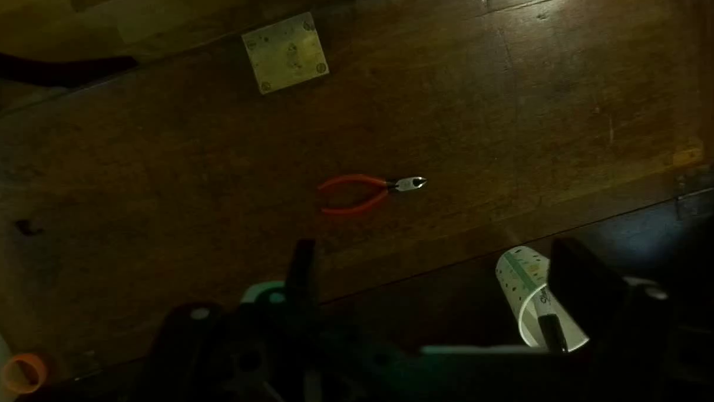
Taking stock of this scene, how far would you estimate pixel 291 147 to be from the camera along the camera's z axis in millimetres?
495

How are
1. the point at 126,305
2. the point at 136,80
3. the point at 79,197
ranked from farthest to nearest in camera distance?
the point at 126,305, the point at 79,197, the point at 136,80

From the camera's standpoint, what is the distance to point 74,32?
18.66 inches

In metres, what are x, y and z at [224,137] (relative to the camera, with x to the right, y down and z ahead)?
(-0.151, -0.073, 0.491)

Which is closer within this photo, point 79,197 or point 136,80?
point 136,80

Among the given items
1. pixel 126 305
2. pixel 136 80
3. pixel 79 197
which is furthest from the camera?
pixel 126 305

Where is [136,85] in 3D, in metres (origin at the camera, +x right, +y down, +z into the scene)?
(-0.241, -0.127, 0.472)

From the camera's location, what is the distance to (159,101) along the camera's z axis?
478mm

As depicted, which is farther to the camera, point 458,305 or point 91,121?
point 458,305

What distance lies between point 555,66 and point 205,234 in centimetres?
44.6

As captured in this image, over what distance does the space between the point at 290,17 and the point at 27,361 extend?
556 millimetres

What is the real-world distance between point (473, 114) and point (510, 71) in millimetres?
60

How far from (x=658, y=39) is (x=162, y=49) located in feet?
1.772

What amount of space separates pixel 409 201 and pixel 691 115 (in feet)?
1.099

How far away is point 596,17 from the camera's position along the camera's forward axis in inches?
18.17

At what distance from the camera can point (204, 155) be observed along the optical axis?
497 mm

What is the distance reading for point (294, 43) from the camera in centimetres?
46.2

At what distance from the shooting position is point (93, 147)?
491mm

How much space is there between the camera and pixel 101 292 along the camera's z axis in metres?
0.547

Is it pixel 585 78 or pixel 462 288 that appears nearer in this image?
pixel 585 78

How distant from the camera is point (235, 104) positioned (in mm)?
480

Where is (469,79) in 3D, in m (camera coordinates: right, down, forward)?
(0.125, -0.134, 0.478)

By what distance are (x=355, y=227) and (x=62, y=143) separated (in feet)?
1.145
